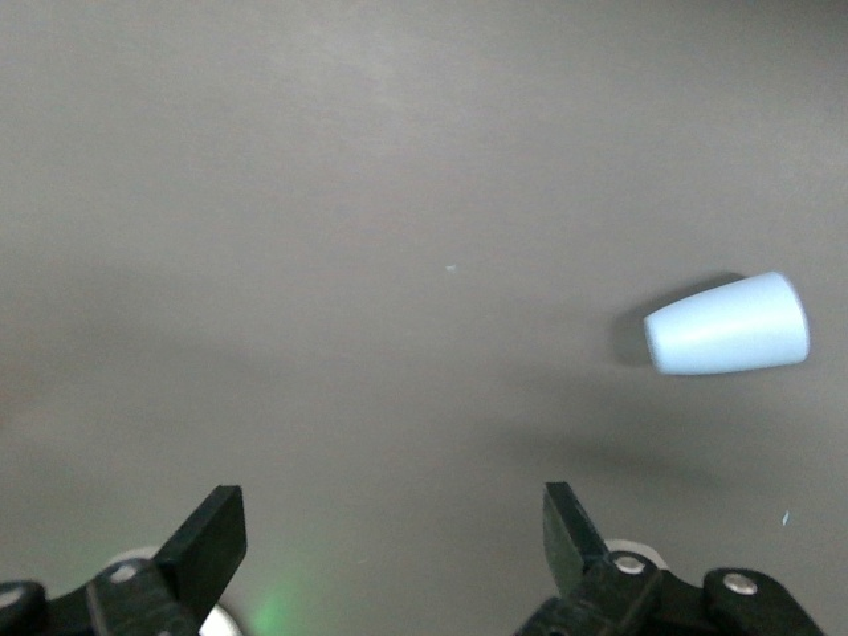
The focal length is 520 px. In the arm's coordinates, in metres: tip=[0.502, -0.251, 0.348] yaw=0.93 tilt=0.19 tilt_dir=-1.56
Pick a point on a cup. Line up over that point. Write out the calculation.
Cup: at (743, 325)
Spot straight below the gripper: (470, 316)
Error right in the picture ≈ 0.219 m
Error up in the picture ≈ 0.007 m
Picture right, in the arm's axes = (cos(yaw), sin(yaw)) = (cos(0.93), sin(0.93)) = (0.598, 0.802)
Picture up, in the arm's axes = (-sin(yaw), cos(yaw)) = (-0.802, 0.598)
Move = error right · picture right + error up · picture up = 0.219 · (0.598, 0.802) + 0.007 · (-0.802, 0.598) = (0.125, 0.180) m
Goal = tip + move = (0.502, -0.251) + (0.125, 0.180) = (0.627, -0.071) m
Distance to move = √(0.125² + 0.180²) = 0.219 m
Lined up before the move (within 0.02 m)? 0.219 ≥ 0.02, so no
